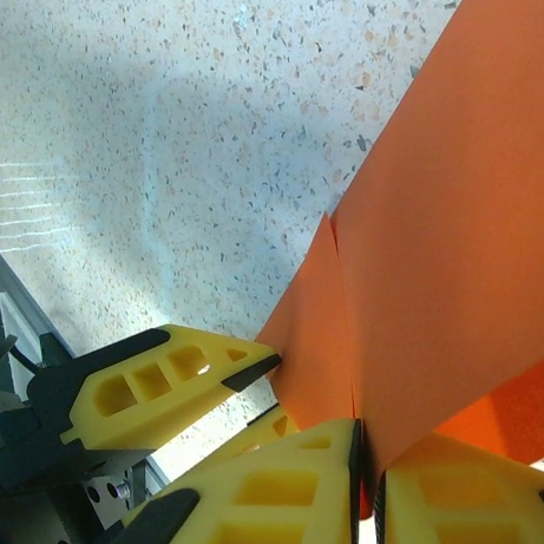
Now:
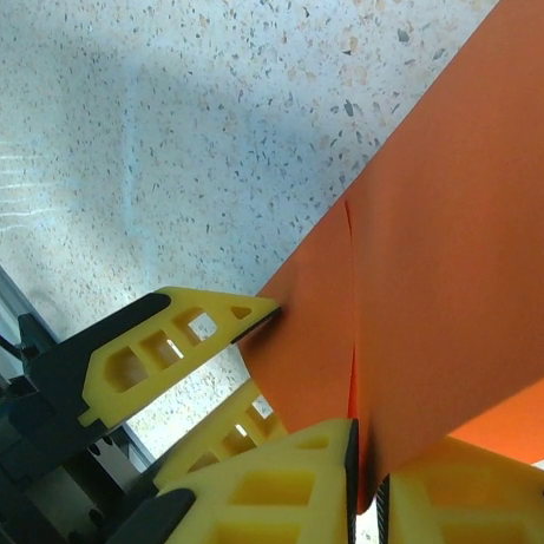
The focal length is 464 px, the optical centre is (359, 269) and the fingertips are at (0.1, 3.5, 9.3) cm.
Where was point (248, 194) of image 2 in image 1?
[262, 225]
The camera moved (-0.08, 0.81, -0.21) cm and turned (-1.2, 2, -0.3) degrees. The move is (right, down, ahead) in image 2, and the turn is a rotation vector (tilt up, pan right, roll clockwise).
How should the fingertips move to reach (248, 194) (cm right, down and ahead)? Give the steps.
Same point in image 1: (262, 225)
Lens distortion: small
Corrected for the turn = (262, 225) rotated by (1.2, -2, 0.3) degrees = (245, 214)
Parallax in y = 214 − 194 = 20 px
Pixels from centre = 214 − 269 = -55 px
Depth = (focal length × move down − pixels from centre × move ahead) / parallax = (464 × 0.81 − (-55) × (-0.21)) / 20 = (375.84 − 11.55) / 20 = 364.29 / 20 = 18.2 cm
Right of the camera = (x − centre x) × depth / focal length = (248 − 359) × 18.2 / 464 = -4.4 cm
Down from the camera = (y − centre y) × depth / focal length = (194 − 269) × 18.2 / 464 = -2.9 cm
Offset = (right, down, depth) − fingertips = (-4.4, -2.9, 18.2) − (0.1, 3.5, 9.3) = (-4.5, -6.4, 8.9) cm
Between the fingers? no
